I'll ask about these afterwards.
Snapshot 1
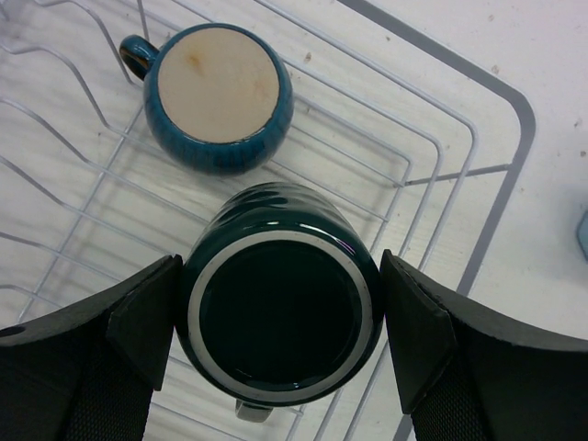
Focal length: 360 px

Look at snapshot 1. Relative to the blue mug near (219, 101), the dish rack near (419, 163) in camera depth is farther.
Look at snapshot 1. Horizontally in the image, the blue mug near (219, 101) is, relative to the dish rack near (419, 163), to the left.
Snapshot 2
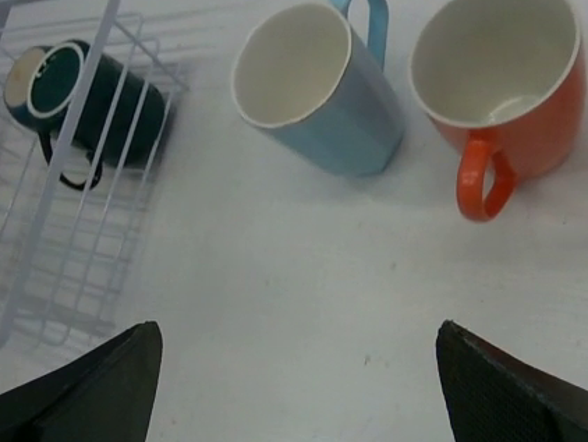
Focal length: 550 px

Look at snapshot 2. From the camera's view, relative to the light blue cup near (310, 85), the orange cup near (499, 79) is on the right.
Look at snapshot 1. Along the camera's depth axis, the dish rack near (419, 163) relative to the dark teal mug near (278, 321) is farther.
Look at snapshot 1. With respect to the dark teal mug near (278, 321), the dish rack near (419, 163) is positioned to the right in the frame.
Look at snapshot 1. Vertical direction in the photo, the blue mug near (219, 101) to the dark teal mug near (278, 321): down.
